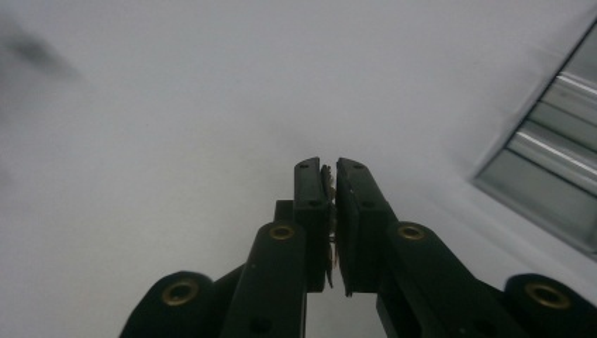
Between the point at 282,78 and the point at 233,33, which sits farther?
the point at 233,33

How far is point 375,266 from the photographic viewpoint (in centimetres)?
7.7

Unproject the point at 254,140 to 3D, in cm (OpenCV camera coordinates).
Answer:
(-2.9, -1.9, 20.6)

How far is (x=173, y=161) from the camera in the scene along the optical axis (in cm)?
20.2

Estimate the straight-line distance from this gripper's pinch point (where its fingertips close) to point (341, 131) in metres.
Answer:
0.10

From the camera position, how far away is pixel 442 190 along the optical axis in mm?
180

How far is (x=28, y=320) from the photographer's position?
160 mm

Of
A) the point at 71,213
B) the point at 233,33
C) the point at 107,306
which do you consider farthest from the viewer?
the point at 233,33

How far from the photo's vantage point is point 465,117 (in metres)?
0.20

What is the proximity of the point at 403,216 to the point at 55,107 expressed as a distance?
0.26m

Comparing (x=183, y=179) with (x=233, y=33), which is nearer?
(x=183, y=179)

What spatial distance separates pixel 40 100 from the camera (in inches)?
9.36

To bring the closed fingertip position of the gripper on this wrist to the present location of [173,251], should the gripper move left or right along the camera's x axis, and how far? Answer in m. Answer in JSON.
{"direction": "left", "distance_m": 0.079}

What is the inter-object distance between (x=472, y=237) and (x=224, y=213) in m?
0.14

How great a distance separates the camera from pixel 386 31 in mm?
251

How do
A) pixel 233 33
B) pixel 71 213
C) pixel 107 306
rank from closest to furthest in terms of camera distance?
1. pixel 107 306
2. pixel 71 213
3. pixel 233 33

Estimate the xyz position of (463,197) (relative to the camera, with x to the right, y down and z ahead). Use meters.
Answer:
(0.096, 0.017, 0.177)

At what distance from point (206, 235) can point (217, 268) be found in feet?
0.07

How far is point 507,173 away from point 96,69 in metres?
0.31

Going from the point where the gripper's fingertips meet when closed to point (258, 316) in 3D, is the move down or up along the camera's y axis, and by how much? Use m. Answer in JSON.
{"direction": "down", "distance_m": 0.017}

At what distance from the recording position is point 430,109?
0.21 meters

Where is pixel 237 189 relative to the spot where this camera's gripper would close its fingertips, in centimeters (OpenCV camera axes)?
(-4.6, 0.6, 7.7)

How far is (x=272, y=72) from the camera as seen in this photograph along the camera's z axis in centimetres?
23.6

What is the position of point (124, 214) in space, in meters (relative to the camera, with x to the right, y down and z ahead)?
(-0.106, 0.028, 0.185)

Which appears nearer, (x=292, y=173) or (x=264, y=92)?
(x=292, y=173)

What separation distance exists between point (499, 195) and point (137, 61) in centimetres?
28.1

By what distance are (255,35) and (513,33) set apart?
0.21 metres
